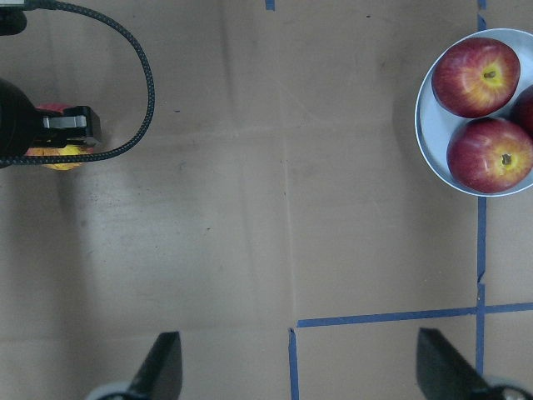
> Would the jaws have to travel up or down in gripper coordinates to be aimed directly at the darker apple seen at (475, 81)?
up
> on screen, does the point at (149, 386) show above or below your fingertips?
below
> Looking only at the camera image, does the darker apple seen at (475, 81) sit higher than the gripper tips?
yes
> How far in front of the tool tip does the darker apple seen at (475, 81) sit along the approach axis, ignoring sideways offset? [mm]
228
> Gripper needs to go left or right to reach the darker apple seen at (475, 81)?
right
